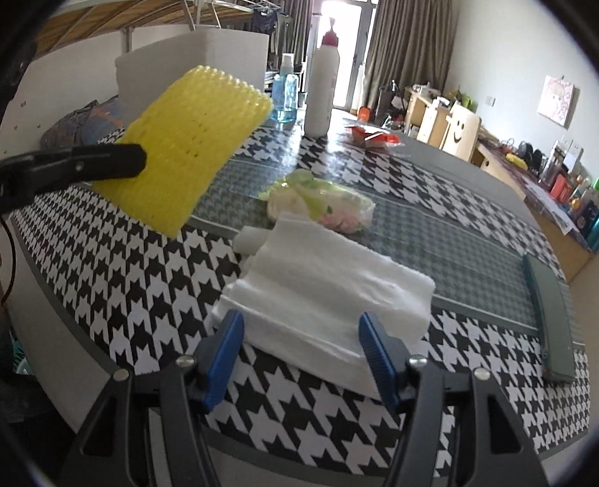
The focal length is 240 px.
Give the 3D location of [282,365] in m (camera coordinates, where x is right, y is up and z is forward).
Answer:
(-0.009, -0.062, 0.109)

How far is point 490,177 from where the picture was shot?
0.37 m

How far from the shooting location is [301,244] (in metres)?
0.14

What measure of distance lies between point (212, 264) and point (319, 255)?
71 mm

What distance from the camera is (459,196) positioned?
266 millimetres

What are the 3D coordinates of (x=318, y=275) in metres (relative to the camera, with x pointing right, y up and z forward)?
(0.011, -0.018, 0.133)

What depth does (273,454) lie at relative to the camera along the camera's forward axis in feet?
0.25

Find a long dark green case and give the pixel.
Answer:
[545,312]

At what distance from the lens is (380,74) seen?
2573 millimetres

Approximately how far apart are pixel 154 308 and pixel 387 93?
328.0 centimetres

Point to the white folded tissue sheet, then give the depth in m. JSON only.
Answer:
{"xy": [330, 289], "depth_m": 0.129}

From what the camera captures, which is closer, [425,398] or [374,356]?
[425,398]

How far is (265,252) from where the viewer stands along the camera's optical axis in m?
0.14

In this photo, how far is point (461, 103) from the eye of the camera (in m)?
1.71

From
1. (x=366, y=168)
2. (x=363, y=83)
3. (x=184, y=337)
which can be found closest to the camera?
(x=184, y=337)

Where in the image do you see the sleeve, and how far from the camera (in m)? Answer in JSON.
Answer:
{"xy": [193, 147], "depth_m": 0.110}

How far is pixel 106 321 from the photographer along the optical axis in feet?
0.35

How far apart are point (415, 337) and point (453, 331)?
0.133 feet

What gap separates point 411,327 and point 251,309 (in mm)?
91

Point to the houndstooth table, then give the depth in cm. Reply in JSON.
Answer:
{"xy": [155, 285], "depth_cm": 13.1}

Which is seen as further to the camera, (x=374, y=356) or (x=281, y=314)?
(x=281, y=314)
